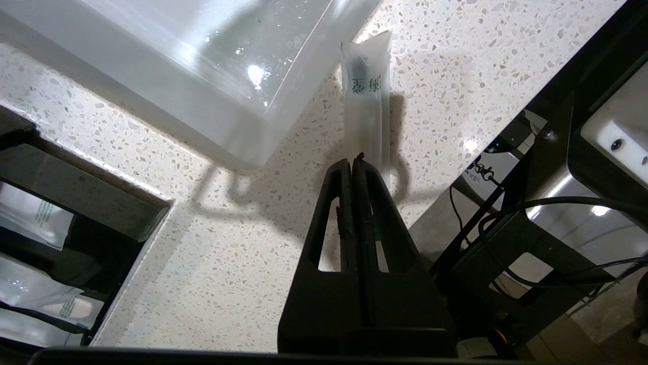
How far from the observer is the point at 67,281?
0.267m

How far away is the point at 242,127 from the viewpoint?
0.243 meters

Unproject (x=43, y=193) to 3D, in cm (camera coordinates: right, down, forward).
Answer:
(-18.8, 0.4, 21.5)

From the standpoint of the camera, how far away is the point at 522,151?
1.031 feet

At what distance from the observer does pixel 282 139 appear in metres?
0.246

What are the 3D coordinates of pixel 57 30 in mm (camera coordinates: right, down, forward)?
(-177, -102, 214)

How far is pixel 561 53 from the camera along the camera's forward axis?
22.6 centimetres

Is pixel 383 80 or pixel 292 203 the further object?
pixel 292 203

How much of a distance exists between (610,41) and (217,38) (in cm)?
32.9

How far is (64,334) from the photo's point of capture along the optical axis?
0.284m

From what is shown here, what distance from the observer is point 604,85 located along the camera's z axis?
284 mm

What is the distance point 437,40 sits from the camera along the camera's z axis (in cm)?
21.9

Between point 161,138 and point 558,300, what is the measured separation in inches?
16.62

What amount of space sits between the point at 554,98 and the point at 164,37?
0.329 metres

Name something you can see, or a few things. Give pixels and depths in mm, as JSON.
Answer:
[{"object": "packet", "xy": [365, 106], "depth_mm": 216}]

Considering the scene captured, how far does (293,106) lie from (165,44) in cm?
9.4

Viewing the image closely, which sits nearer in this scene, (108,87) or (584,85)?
(108,87)
